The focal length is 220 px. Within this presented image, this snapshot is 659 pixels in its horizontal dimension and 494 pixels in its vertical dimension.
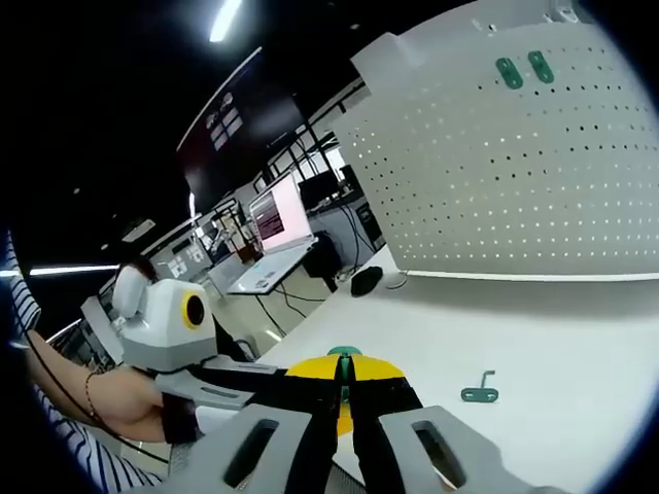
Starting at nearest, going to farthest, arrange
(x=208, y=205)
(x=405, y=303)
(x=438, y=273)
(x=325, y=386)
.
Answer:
1. (x=325, y=386)
2. (x=405, y=303)
3. (x=438, y=273)
4. (x=208, y=205)

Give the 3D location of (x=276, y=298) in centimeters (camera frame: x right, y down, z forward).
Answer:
(-95.3, 66.4, 299.0)

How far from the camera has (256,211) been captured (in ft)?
2.796

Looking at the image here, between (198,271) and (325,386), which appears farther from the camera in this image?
(198,271)

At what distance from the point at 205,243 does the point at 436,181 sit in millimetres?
5563

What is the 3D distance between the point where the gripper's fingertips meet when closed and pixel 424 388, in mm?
177

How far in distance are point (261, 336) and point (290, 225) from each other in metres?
1.955

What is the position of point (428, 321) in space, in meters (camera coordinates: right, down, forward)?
(0.143, 0.114, 0.330)

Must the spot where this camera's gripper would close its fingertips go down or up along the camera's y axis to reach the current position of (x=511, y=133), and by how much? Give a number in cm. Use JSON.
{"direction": "up", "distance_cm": 21.1}

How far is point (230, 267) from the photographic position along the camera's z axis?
3849 millimetres

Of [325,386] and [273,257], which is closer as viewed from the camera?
[325,386]

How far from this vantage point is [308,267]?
9.387ft

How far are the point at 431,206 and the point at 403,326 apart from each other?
215 millimetres

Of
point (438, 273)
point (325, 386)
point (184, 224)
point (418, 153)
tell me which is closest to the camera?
point (325, 386)

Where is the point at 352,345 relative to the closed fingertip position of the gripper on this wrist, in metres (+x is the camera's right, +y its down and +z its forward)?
(0.006, 0.110, 0.237)

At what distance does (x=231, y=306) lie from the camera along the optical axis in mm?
3645

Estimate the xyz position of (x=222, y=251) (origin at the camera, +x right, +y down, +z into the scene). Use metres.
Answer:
(-2.575, -0.027, 4.185)

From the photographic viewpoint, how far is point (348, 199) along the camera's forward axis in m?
2.743

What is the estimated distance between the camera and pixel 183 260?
15.747ft

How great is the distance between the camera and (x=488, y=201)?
0.268 metres

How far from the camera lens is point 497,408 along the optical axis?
144 millimetres

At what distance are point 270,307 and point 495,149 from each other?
3.009 m

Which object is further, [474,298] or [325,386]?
[474,298]

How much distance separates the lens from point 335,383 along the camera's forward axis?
2.98 inches

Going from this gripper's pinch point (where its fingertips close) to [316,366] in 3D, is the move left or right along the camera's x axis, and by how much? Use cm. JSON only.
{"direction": "left", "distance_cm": 2.3}

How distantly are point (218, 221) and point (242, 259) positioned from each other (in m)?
1.202

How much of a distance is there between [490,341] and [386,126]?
0.368m
